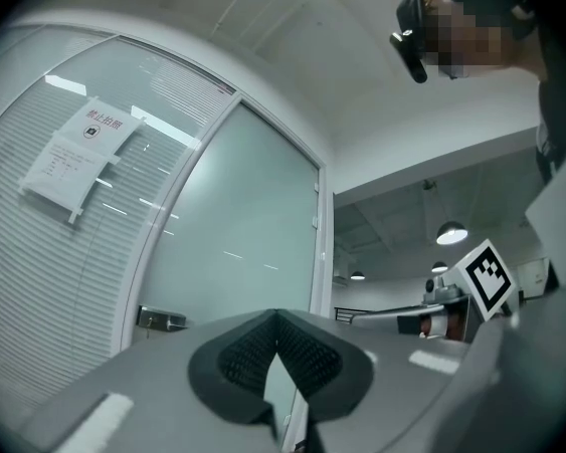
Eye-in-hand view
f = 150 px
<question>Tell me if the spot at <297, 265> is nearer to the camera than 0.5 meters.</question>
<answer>No.</answer>
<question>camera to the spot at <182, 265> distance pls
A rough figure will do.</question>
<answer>0.45 meters.</answer>
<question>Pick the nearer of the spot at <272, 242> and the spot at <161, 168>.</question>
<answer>The spot at <161, 168>.</answer>
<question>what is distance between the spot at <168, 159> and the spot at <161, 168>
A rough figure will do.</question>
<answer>0.05 meters.</answer>
